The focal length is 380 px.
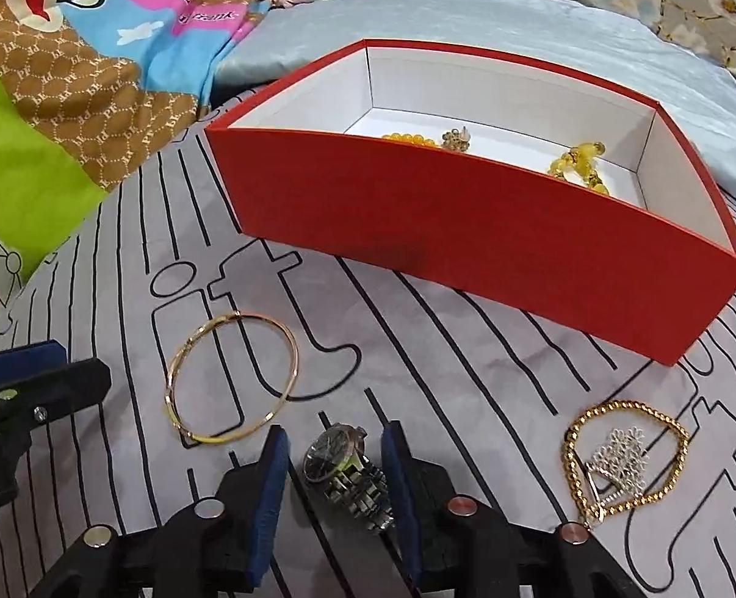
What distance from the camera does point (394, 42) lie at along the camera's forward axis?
0.24m

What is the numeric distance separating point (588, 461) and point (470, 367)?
0.191 feet

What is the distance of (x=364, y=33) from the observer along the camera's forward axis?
0.36 meters

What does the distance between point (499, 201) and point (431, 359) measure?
6.3cm

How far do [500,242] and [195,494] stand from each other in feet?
0.47

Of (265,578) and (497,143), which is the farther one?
(497,143)

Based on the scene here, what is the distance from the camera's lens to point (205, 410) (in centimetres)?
13.3

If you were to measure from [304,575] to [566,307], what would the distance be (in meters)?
0.14

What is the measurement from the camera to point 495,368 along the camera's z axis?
13.6cm

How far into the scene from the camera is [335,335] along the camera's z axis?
151mm

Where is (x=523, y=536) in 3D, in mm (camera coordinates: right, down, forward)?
(34, 48, 63)

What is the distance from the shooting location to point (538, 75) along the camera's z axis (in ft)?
0.70

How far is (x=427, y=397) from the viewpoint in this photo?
13.1cm

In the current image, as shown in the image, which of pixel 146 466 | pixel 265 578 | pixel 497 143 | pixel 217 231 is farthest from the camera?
pixel 497 143

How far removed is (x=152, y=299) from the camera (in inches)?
6.73

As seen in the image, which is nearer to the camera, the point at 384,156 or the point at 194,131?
the point at 384,156

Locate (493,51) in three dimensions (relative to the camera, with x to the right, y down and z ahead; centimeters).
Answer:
(9.2, -17.9, 21.8)

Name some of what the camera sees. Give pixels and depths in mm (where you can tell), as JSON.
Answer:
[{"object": "red white-lined cardboard box", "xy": [456, 219], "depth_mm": 133}, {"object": "gold bangle", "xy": [234, 383]}, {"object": "dark round dial", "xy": [328, 452], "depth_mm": 108}, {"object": "grey black-striped bed sheet", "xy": [456, 360], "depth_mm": 139}]
